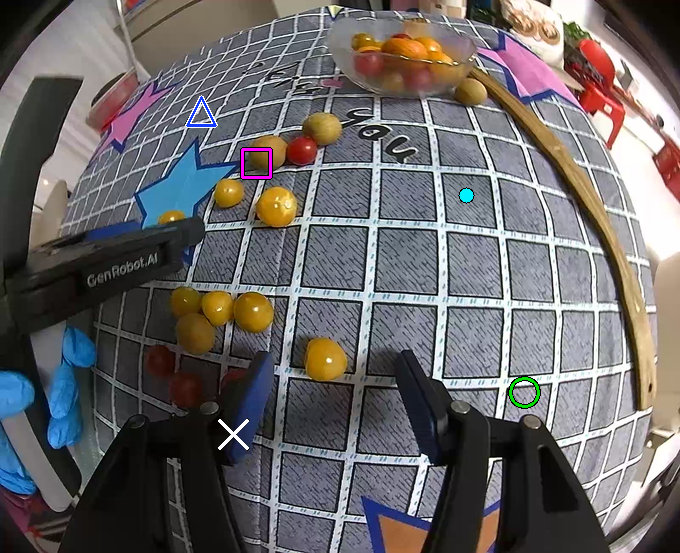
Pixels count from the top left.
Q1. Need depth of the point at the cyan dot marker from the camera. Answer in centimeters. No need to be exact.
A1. 14 cm

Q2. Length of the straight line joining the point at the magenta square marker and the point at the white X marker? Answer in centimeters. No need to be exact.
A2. 16 cm

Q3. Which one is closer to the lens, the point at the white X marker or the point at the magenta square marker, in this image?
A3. the point at the white X marker

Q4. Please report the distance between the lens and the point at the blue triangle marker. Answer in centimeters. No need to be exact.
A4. 21 cm

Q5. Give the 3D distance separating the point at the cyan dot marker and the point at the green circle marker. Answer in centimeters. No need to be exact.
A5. 12 cm

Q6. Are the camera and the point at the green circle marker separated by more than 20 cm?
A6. no

